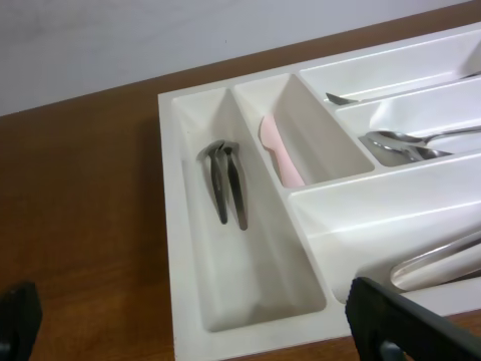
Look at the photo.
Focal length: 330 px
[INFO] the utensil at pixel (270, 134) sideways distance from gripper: 8.8 cm to the right
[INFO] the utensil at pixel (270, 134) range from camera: 39.0 cm
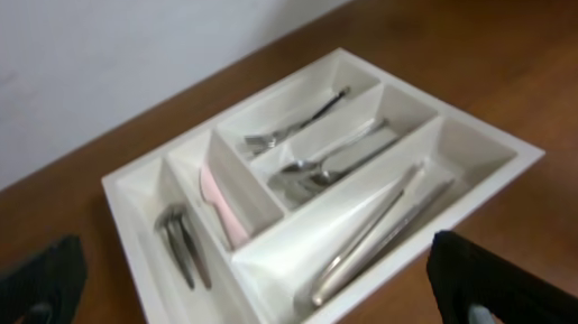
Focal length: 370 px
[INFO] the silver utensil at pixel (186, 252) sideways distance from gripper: 8.8 cm to the left
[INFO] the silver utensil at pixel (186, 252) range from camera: 44.2 cm
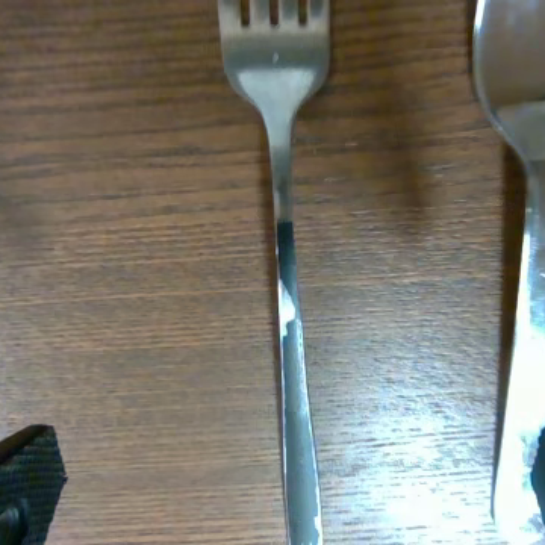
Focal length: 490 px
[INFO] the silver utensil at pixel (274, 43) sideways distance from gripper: 0.4 cm to the left
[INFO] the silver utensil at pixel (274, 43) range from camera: 11.2 cm
